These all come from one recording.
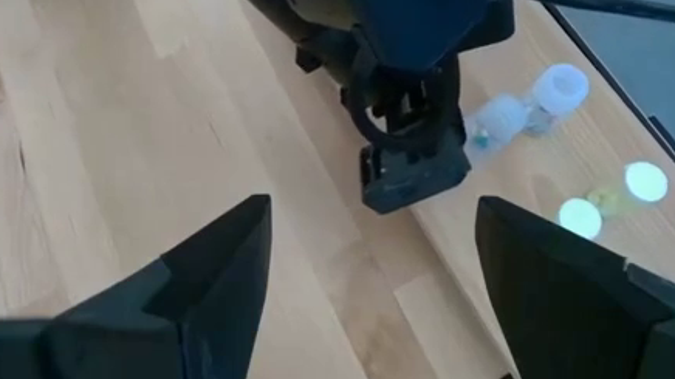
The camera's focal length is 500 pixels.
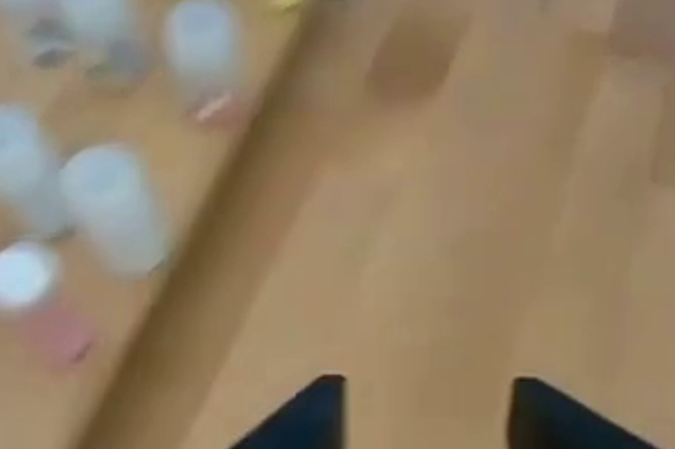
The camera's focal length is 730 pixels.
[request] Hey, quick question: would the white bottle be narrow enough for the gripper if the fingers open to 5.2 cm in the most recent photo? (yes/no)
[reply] yes
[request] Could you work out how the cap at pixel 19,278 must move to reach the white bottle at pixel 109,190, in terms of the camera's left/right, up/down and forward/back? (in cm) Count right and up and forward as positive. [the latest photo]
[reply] +2.6, +3.7, +2.5
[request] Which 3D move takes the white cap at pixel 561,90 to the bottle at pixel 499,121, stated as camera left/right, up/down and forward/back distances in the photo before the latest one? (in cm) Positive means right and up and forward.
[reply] -3.1, -2.1, +3.4
